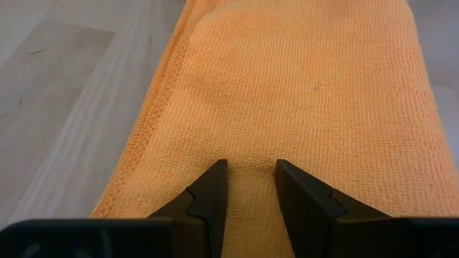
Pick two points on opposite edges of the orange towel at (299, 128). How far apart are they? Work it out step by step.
Real span ≈ 15.2 cm
Endpoints: (133, 128), (442, 128)
Apparent span = 442 - 133 = 309 px
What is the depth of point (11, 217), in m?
0.091
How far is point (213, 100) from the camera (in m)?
0.119
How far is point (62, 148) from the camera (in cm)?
10.5
